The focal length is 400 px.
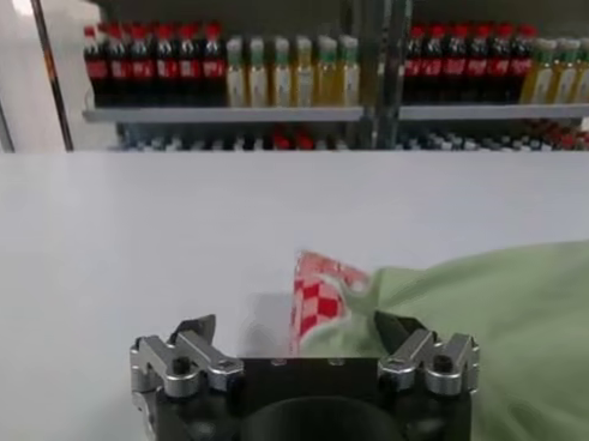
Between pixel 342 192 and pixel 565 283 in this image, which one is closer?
pixel 565 283

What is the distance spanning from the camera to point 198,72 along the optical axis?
1.206m

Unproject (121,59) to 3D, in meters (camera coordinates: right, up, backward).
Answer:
(-0.522, 0.486, -1.170)

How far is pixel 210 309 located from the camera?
0.286 metres

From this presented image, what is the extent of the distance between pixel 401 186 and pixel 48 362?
0.408m

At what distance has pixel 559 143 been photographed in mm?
1408

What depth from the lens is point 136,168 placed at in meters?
0.538

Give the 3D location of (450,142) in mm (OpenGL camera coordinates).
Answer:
(550, 278, -1432)

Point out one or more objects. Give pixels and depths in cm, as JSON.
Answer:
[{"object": "shirt", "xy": [539, 324], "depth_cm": 27.4}]

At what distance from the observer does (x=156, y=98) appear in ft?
4.054

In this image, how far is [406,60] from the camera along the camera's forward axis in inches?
48.99

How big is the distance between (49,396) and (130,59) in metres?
1.179

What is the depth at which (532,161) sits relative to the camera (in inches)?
23.28

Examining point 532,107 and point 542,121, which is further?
point 542,121

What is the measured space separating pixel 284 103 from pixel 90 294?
1.066 metres

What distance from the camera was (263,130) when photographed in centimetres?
145.0

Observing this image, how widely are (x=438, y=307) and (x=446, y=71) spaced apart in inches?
46.27
